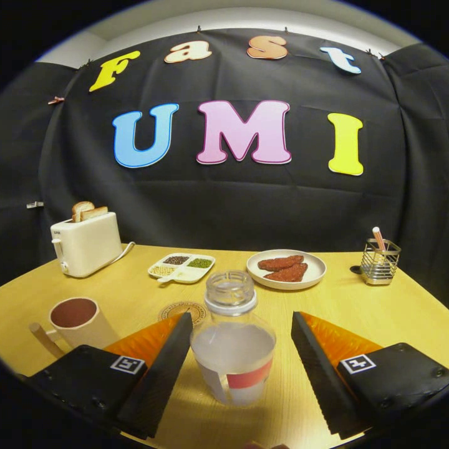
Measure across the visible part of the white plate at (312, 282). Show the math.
True size ≈ 18.7 cm
Opposite edges: (247, 269), (325, 269)
Size in pixels = 325 - 247 = 78 px
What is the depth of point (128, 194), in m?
0.72
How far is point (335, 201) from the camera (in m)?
0.71
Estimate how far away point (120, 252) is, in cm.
57.0
